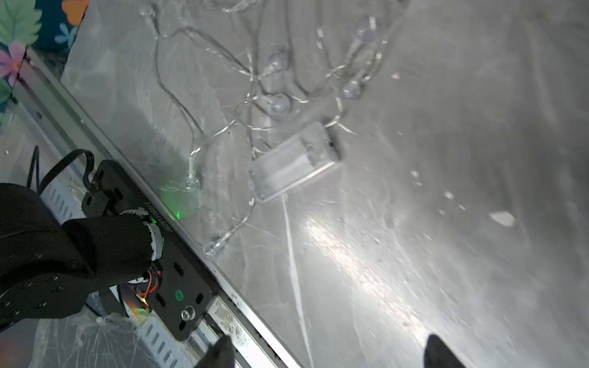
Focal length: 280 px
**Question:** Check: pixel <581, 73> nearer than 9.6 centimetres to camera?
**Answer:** nope

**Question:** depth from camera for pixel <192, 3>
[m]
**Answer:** 0.292 metres

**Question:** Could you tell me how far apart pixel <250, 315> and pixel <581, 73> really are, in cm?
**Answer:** 29.5 centimetres

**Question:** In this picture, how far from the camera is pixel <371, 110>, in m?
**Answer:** 0.212 metres

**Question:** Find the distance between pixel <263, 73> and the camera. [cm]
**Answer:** 25.5 centimetres

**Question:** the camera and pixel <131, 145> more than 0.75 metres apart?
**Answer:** nope

